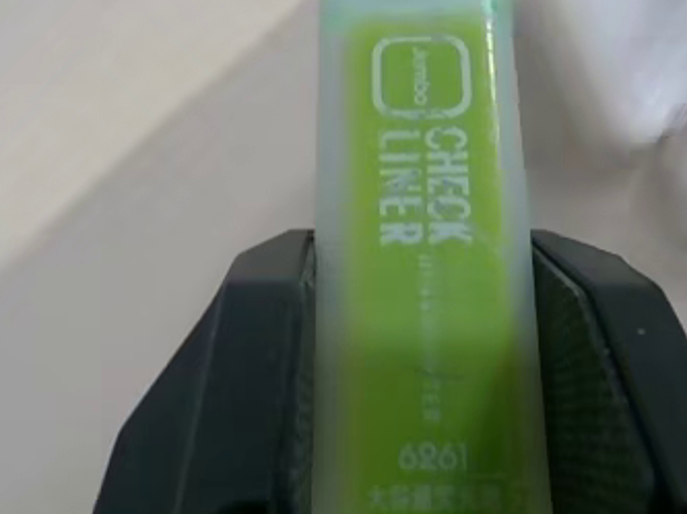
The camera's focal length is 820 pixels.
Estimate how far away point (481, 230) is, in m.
0.084
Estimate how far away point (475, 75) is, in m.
0.090
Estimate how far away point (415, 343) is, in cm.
8.1
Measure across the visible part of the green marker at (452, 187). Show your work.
True size ≈ 2.2 cm
Edge pixels: (320, 187), (525, 187)
Size in the image = 525 − 320 = 205 px
